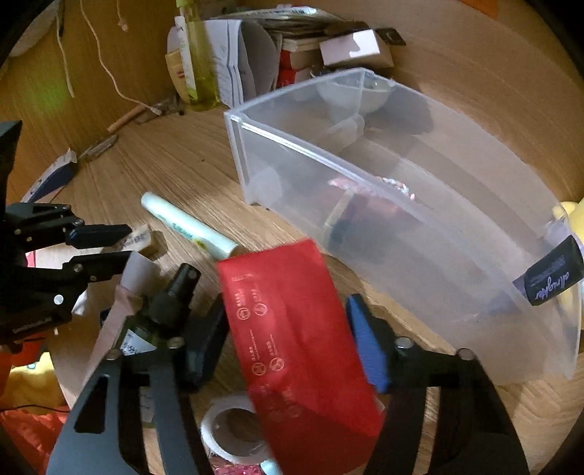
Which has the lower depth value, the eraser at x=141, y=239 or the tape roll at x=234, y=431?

tape roll

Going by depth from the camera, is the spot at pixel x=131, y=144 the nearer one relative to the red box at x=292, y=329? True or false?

false

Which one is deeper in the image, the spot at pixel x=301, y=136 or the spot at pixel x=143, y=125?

spot at pixel x=143, y=125

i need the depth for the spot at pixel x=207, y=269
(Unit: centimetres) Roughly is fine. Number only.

14

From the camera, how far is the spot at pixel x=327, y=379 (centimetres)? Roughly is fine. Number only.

8

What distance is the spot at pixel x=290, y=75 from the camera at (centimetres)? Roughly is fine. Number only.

23

